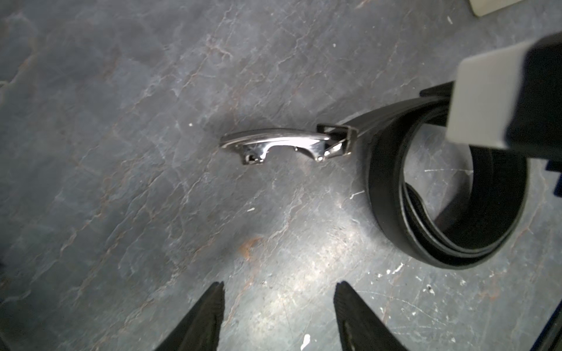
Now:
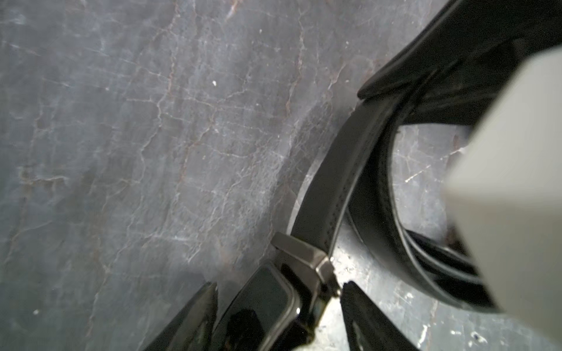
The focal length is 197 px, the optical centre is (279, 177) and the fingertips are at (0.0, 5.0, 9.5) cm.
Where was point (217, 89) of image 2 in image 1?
[334, 49]
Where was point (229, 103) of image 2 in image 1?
[338, 62]
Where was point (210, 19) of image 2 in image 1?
[346, 2]
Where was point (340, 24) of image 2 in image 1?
[423, 49]
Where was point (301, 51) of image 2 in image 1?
[392, 53]
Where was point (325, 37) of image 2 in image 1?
[410, 52]
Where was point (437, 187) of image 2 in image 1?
[442, 185]
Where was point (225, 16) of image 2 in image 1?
[356, 6]
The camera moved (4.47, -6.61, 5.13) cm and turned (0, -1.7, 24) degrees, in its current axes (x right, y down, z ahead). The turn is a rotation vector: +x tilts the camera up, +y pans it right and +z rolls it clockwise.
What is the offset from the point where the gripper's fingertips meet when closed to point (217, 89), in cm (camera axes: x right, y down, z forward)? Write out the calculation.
In image 1: (334, 49)
Lens distortion: small
With the camera's turn undone = (334, 49) rotated by (0, 1.7, -24) degrees = (283, 36)
Disparity in x = 283 - 217 = 66 px
Pixels from centre = 283 - 279 = 4 px
Depth = (focal length * move right - pixels from centre * move ahead) / disparity = (197 * 4.47 - 4 * 5.13) / 66 = (880.59 - 20.52) / 66 = 860.07 / 66 = 13.0 cm
Right of the camera ~ -4.1 cm
Down from the camera ~ -5.5 cm
From the fingertips = (right, down, depth) - fingertips = (-4.1, -5.5, 13.0) - (0.0, 5.0, 9.5) = (-4.1, -10.5, 3.5) cm
If I closed now, would that point be between the fingertips? no
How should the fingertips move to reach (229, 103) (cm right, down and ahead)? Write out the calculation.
In image 1: (338, 62)
Lens distortion: small
With the camera's turn undone = (338, 62) rotated by (0, 1.7, -24) degrees = (292, 46)
Disparity in x = 292 - 229 = 63 px
Pixels from centre = 292 - 279 = 13 px
Depth = (focal length * move right - pixels from centre * move ahead) / disparity = (197 * 4.47 - 13 * 5.13) / 63 = (880.59 - 66.69) / 63 = 813.9 / 63 = 12.9 cm
Right of the camera ~ -3.3 cm
Down from the camera ~ -4.6 cm
From the fingertips = (right, down, depth) - fingertips = (-3.3, -4.6, 12.9) - (0.0, 5.0, 9.5) = (-3.3, -9.6, 3.4) cm
If I closed now, would that point be between the fingertips? no
